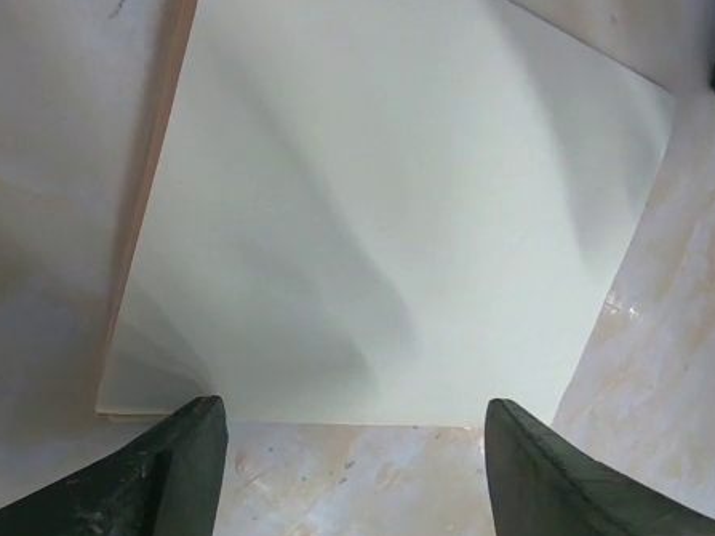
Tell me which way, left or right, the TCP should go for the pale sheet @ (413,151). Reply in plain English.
It's right for the pale sheet.
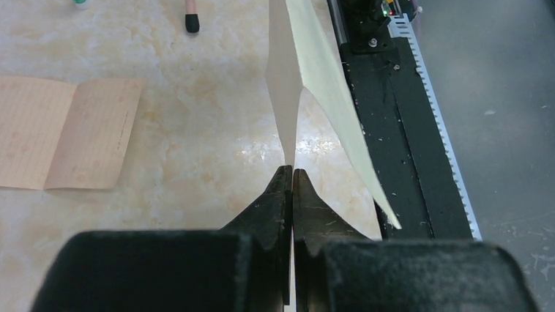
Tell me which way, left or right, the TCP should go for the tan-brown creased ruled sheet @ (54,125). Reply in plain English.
It's left for the tan-brown creased ruled sheet @ (54,125).
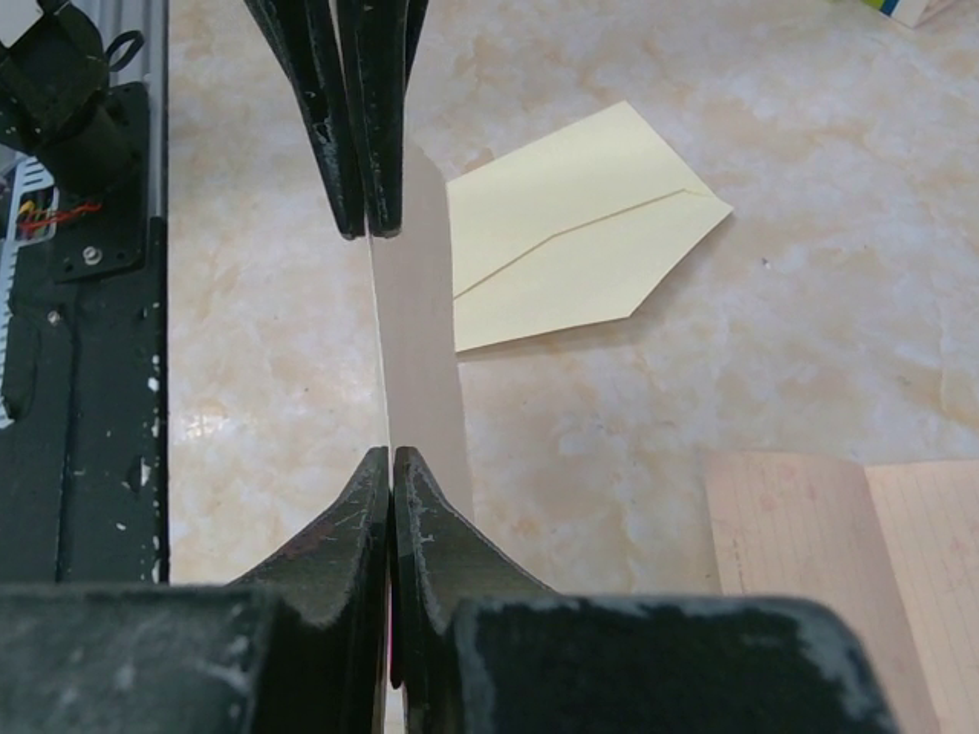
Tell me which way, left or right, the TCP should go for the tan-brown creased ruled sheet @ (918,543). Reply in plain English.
It's right for the tan-brown creased ruled sheet @ (918,543).
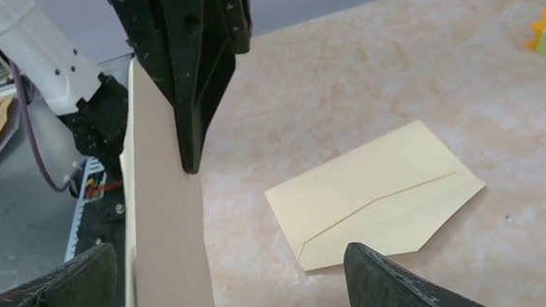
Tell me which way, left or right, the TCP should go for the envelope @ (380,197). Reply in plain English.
It's right for the envelope @ (380,197).
